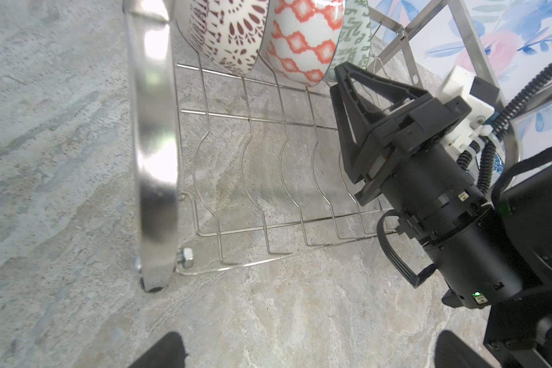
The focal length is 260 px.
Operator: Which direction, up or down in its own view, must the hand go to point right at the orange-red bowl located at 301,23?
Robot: To point right at the orange-red bowl located at 301,23, the image-frame shift for the gripper is up.
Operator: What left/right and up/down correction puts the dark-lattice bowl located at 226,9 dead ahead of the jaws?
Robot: Aiming the tool tip at the dark-lattice bowl located at 226,9 without moving forward requires 0.050 m to the left and 0.112 m up.
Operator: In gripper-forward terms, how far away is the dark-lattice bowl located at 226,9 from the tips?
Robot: Along the tool axis, the dark-lattice bowl located at 226,9 sits beyond the tool tip by 0.133 m.
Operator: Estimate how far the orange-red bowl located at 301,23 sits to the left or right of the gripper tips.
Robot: To line the gripper up with the orange-red bowl located at 301,23, it needs to move 0.003 m to the left.
